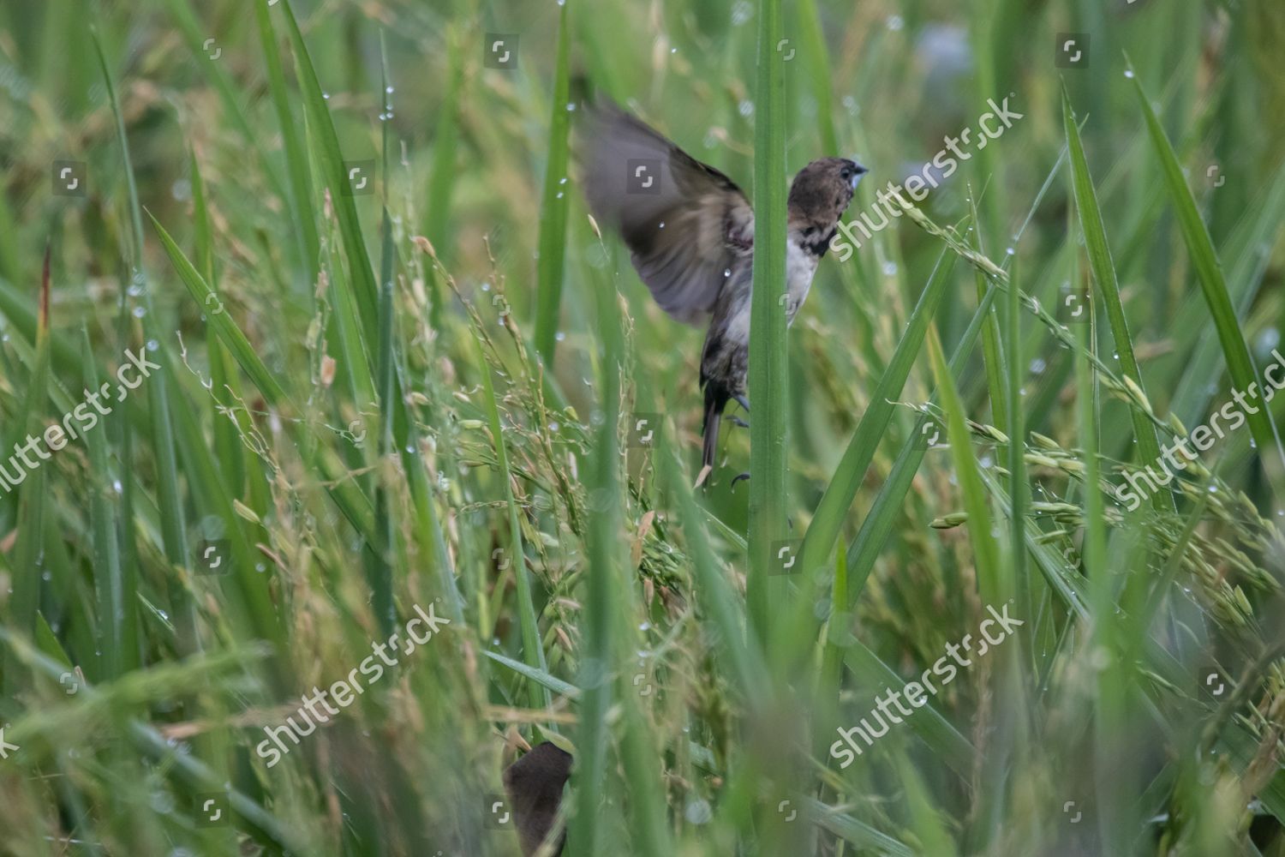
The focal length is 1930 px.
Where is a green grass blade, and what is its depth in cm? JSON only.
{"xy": [1108, 280], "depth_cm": 56.2}
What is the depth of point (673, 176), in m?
0.65
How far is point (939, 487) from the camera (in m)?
0.68
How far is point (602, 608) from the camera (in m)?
0.48
